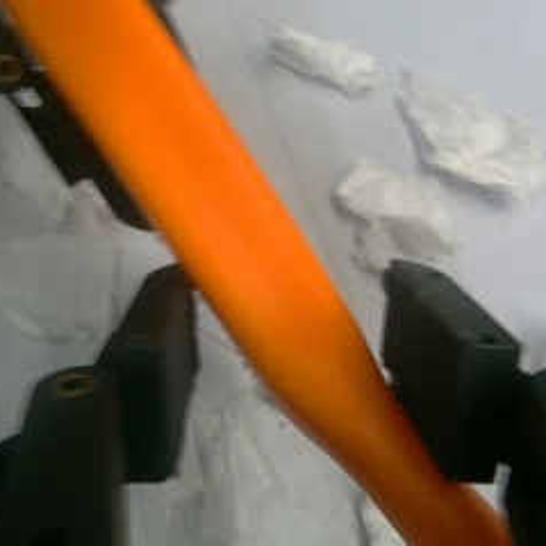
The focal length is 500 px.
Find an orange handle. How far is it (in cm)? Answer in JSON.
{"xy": [121, 76], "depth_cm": 7.6}
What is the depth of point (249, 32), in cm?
26.1
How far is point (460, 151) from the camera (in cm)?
24.3
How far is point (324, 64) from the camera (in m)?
0.26
